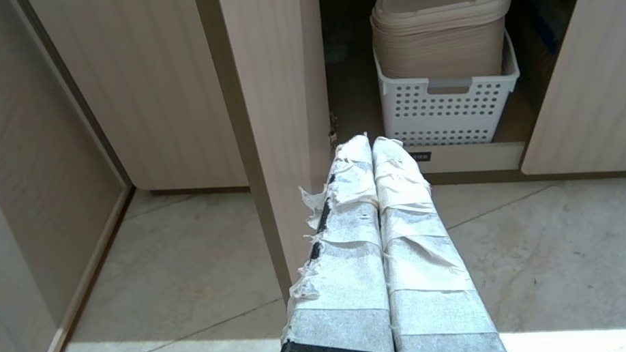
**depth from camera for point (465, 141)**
The depth of point (465, 141) is 0.902 m.

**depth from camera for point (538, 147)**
The depth of point (538, 147) is 0.849 m.

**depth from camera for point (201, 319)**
The depth of point (201, 319) is 0.788 m.

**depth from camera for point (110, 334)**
The depth of point (110, 334) is 0.783 m.

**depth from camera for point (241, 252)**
The depth of point (241, 252) is 0.878 m.

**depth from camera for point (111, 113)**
The depth of point (111, 113) is 0.837 m.

